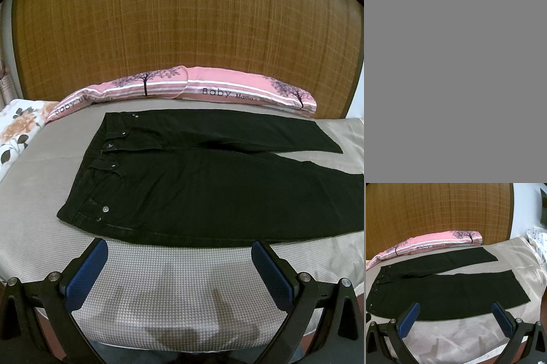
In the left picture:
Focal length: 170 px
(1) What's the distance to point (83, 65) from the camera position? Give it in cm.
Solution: 58.1 centimeters.
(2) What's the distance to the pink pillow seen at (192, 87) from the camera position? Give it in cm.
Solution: 50.5 centimeters.
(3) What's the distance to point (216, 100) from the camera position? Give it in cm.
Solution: 53.9 centimeters.
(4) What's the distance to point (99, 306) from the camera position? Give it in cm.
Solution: 15.9 centimeters.
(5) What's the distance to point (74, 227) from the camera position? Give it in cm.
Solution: 23.7 centimeters.
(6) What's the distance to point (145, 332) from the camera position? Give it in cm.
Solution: 14.2 centimeters.
